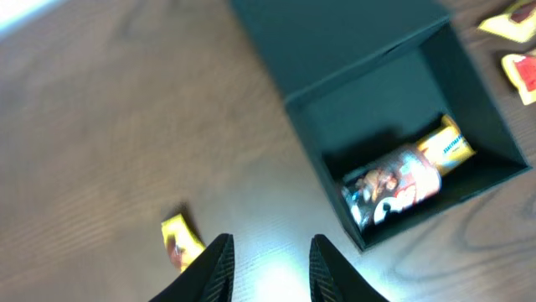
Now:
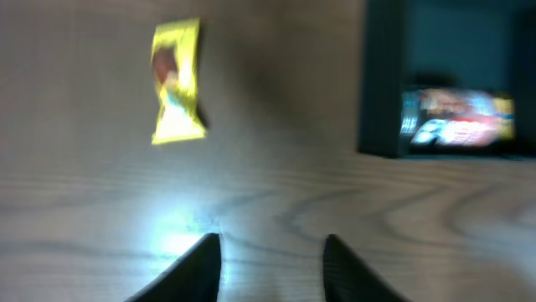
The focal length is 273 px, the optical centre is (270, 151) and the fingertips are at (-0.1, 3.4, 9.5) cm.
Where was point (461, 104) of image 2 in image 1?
[395, 176]
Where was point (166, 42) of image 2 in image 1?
[168, 234]
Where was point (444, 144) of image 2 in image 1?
[400, 210]
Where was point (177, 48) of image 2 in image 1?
[175, 237]
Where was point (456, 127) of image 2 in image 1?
[400, 197]
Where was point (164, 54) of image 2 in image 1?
[171, 244]
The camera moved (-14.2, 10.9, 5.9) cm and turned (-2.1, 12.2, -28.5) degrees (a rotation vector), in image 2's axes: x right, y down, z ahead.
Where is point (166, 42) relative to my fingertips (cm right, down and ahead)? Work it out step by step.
Match in image 1: (168, 234)
Lens distortion: small
Corrected for the turn = (168, 234) rotated by (2.1, -12.2, 28.5) degrees = (69, 153)
Shift in y = 153 - 42 = 111 px
Pixels from centre = 153 - 151 = 2 px
Depth = (focal length * move down - pixels from centre * move ahead) / shift = (273 * 10.9 - 2 * 5.9) / 111 = (2975.7 - 11.8) / 111 = 2963.9 / 111 = 26.7 cm
Right of the camera: about -10.4 cm
Down from the camera: about -10.8 cm
Offset = (right, down, depth) - fingertips = (-10.4, -10.8, 26.7) - (-0.1, 3.4, 9.5) = (-10.3, -14.2, 17.2) cm
Between the fingers? no
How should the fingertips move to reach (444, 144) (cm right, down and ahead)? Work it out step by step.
Match in image 1: (400, 210)
Lens distortion: small
Corrected for the turn = (400, 210) rotated by (2.1, -12.2, 28.5) degrees = (298, 234)
Shift in x = 298 - 444 = -146 px
Pixels from centre = 298 - 270 = 28 px
Depth = (focal length * move right - pixels from centre * move ahead) / shift = (273 * (-14.2) - 28 * 5.9) / (-146) = (-3876.6 - 165.2) / (-146) = -4041.8 / (-146) = 27.7 cm
Right of the camera = (x - centre x) * depth / focal length = (444 - 270) * 27.7 / 273 = 17.7 cm
Down from the camera = (y - centre y) * depth / focal length = (144 - 151) * 27.7 / 273 = -0.7 cm
Offset = (right, down, depth) - fingertips = (17.7, -0.7, 27.7) - (-0.1, 3.4, 9.5) = (17.8, -4.1, 18.2) cm
Between the fingers? no
